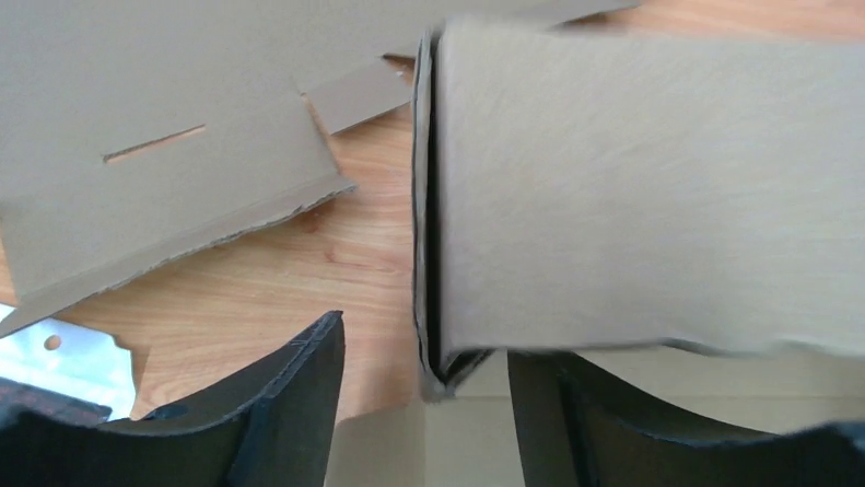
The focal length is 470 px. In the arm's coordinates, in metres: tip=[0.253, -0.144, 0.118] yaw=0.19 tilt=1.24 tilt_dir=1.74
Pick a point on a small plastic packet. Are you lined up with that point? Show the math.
Small plastic packet: at (55, 369)
Where the gripper would land, going straight down: (409, 370)
Offset right in the image ≈ -0.178 m
Offset up in the image ≈ -0.004 m
Image right, in the arm's axes = (cos(yaw), sin(yaw)) = (cos(0.19), sin(0.19)) = (0.982, 0.189)
Image up, in the arm's axes = (-sin(yaw), cos(yaw)) = (-0.189, 0.982)
Move = offset right × image right + offset up × image up = -0.178 × (0.982, 0.189) + (-0.004) × (-0.189, 0.982) = (-0.174, -0.038) m
Goal = tip + move = (0.253, -0.144) + (-0.174, -0.038) = (0.079, -0.182) m
Distance to move = √((-0.174)² + (-0.038)²) = 0.178 m
Lined up (within 0.02 m)? 0.178 ≥ 0.02, so no
